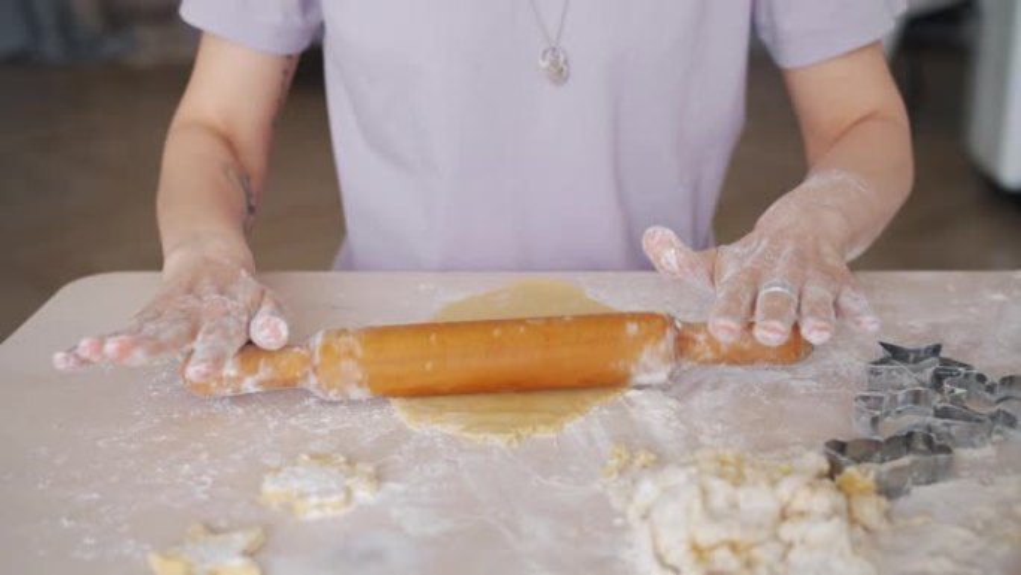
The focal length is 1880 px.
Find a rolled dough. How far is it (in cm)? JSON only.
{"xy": [509, 405], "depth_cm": 124.2}
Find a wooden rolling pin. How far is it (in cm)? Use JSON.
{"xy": [490, 357], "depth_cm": 123.8}
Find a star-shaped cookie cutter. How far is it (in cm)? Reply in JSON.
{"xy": [893, 460], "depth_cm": 115.2}
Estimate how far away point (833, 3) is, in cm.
148.8
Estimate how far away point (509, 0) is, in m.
1.454
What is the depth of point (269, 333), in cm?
125.0
